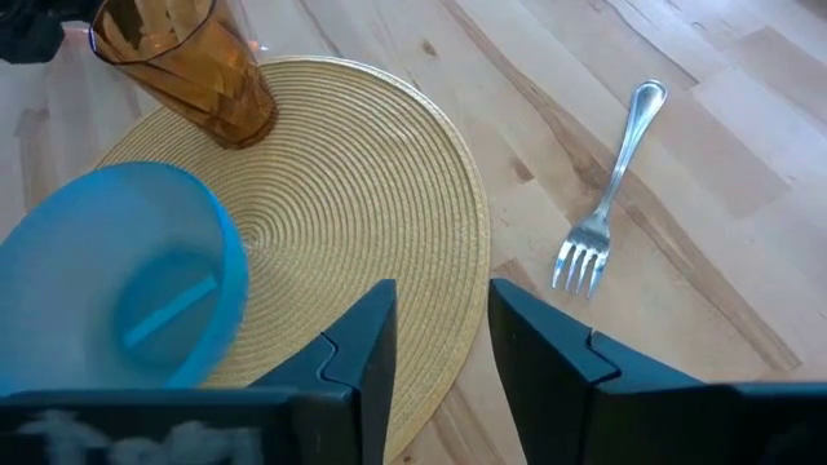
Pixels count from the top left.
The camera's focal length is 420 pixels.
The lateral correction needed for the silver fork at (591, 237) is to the right.
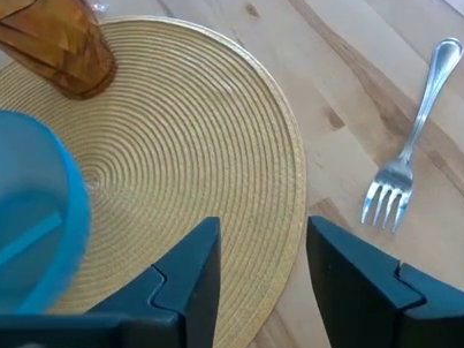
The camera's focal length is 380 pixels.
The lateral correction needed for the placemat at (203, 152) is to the left.
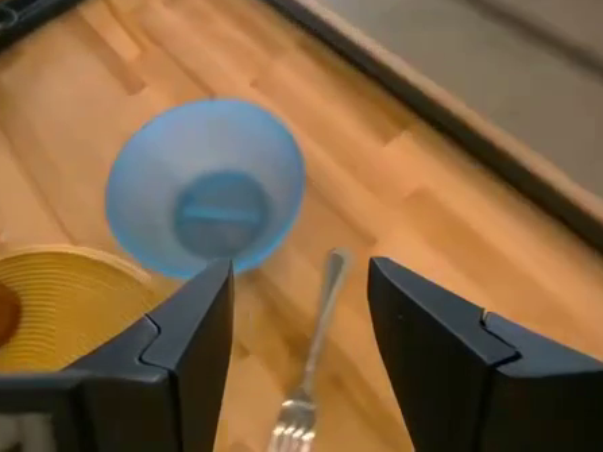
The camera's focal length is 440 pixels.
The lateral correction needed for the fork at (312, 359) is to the right.
